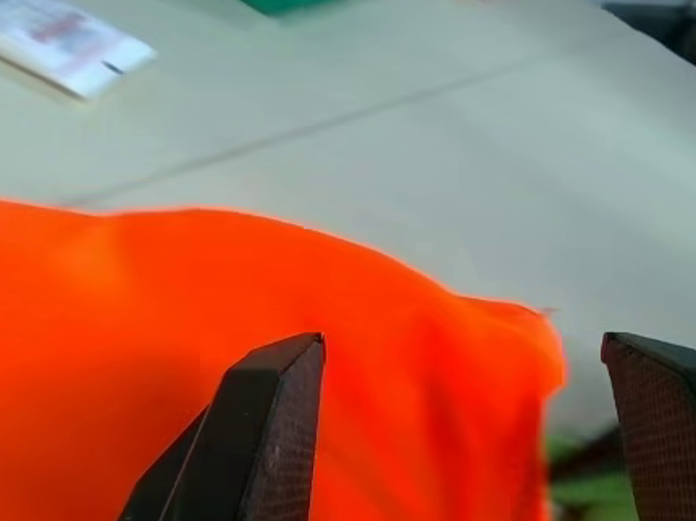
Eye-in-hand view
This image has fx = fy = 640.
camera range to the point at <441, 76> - 0.43 m
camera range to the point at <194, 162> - 0.29 m
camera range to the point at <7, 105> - 0.28 m
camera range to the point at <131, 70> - 0.33 m
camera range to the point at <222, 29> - 0.39 m
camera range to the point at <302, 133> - 0.33 m
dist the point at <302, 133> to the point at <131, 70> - 0.09 m
